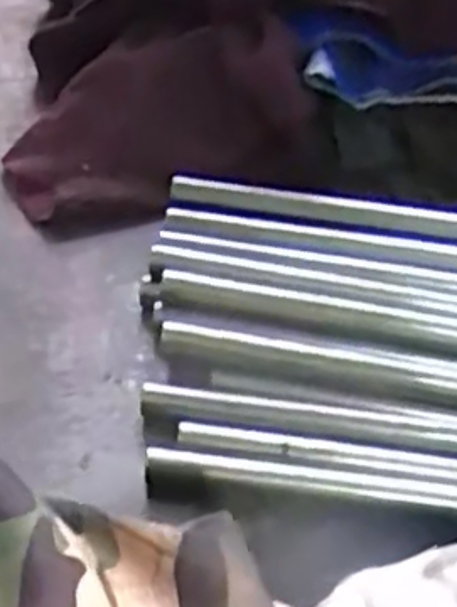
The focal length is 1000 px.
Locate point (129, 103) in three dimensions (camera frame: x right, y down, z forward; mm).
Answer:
(-50, -100, 503)

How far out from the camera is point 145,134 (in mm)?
491

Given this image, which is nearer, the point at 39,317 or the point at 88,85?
the point at 39,317

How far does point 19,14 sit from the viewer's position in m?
0.609

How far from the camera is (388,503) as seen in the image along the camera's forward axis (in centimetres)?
37.1

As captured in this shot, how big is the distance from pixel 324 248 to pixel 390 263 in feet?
0.099

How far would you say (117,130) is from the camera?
497mm

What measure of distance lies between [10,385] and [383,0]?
266 mm

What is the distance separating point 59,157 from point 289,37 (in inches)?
5.01

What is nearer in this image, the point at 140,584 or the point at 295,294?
the point at 140,584

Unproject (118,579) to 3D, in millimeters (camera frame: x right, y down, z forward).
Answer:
(-28, 70, 256)

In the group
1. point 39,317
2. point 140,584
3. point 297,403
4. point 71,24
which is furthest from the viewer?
point 71,24

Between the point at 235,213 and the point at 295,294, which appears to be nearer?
the point at 295,294

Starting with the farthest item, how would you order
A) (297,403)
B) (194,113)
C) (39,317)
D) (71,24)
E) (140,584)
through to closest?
(71,24) > (194,113) > (39,317) > (297,403) > (140,584)

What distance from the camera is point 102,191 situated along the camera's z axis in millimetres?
483

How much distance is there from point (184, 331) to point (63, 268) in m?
0.079

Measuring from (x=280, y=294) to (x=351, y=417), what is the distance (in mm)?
65

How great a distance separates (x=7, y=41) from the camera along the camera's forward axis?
1.877 ft

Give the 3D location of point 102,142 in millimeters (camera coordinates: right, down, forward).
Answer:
(-62, -80, 498)

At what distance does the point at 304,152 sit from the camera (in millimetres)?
483

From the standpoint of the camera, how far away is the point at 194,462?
37.1cm

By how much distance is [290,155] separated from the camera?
48.1 centimetres

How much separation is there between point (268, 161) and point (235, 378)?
0.129m
